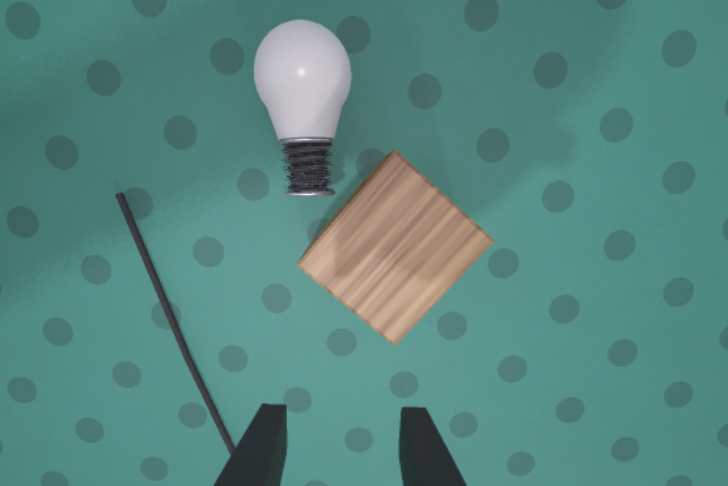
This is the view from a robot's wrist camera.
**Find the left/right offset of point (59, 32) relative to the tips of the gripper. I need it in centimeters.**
Maybe 14.3 cm to the left.

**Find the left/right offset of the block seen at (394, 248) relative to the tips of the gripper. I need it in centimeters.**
Maybe 2.0 cm to the right.

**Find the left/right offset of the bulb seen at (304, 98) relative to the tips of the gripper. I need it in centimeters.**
Maybe 1.8 cm to the left.

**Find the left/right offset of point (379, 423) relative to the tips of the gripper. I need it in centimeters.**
Maybe 1.9 cm to the right.

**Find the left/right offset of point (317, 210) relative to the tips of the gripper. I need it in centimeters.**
Maybe 1.6 cm to the left.

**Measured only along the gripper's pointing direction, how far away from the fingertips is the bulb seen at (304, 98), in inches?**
About 3.9 in along the axis.

